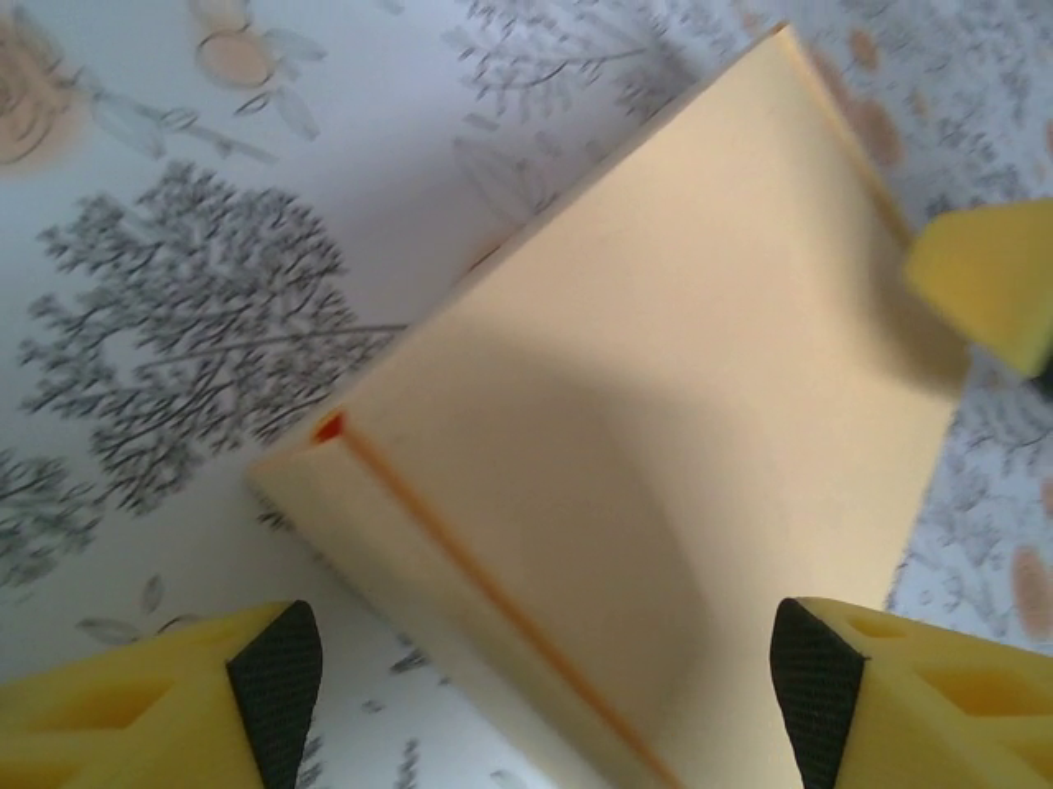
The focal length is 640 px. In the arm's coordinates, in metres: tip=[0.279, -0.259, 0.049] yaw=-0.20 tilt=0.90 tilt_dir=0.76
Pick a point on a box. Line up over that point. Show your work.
Box: pixel (658, 428)
Spot straight below the gripper: (544, 629)
Error right in the image ≈ 0.017 m
Error up in the image ≈ 0.030 m
Image right, in the arm's axes = (cos(yaw), sin(yaw)) = (cos(-0.20), sin(-0.20)) = (0.980, -0.199)
Image up, in the arm's axes = (-sin(yaw), cos(yaw)) = (0.199, 0.980)
Move = error right × image right + error up × image up = 0.017 × (0.980, -0.199) + 0.030 × (0.199, 0.980) = (0.023, 0.026) m
Goal = tip + move = (0.279, -0.259) + (0.023, 0.026) = (0.302, -0.233) m
Length of the move = √(0.023² + 0.026²) = 0.035 m
Lined up to begin with (within 0.02 m)? 0.035 ≥ 0.02, so no
